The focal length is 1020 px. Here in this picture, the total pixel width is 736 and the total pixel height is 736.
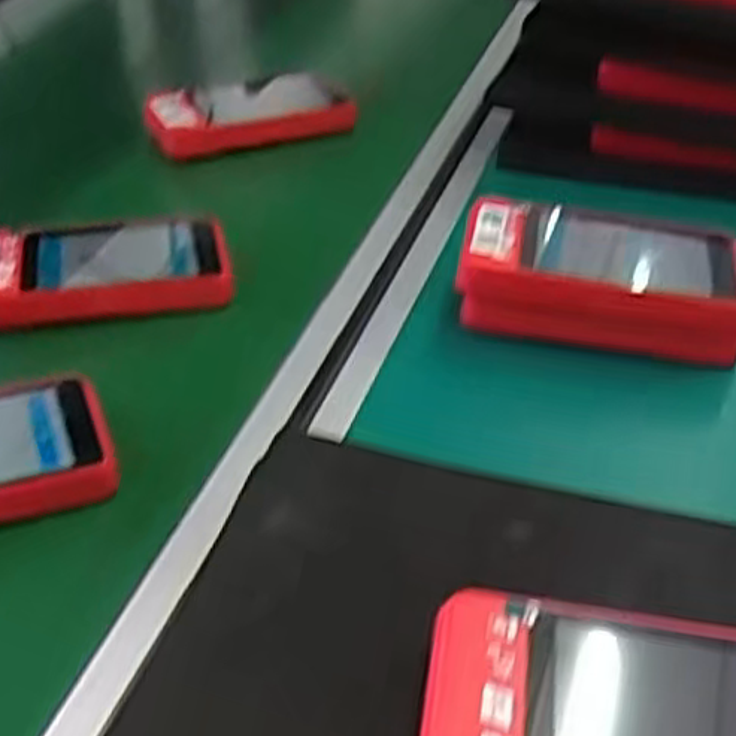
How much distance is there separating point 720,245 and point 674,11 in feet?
0.472

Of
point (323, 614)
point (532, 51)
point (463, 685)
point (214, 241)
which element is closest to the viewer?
point (463, 685)

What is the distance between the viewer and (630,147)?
57.7 cm

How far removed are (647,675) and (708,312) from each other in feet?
0.672

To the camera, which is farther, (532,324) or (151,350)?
(151,350)

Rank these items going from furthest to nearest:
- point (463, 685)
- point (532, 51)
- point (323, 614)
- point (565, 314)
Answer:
point (532, 51), point (565, 314), point (323, 614), point (463, 685)

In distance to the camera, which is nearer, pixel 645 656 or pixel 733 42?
pixel 645 656

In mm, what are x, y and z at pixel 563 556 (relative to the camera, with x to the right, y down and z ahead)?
(61, 59, 323)

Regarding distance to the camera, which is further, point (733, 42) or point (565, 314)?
point (733, 42)

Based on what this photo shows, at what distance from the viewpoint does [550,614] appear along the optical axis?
279 millimetres

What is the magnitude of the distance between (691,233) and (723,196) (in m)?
0.116

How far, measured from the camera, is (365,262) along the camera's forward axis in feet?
1.780

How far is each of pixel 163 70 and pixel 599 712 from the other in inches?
43.54

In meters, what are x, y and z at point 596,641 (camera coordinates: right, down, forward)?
(0.062, 0.074, 0.276)

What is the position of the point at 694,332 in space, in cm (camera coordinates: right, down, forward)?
(13.8, -1.5, 44.1)

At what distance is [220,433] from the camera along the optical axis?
606 millimetres

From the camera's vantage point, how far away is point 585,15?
551mm

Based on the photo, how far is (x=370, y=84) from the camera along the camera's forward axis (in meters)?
1.658

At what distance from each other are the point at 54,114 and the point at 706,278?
2.761 feet

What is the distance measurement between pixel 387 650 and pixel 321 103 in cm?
43.1

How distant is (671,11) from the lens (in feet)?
1.799

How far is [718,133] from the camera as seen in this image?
0.564m

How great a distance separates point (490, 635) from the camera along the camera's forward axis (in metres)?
0.272
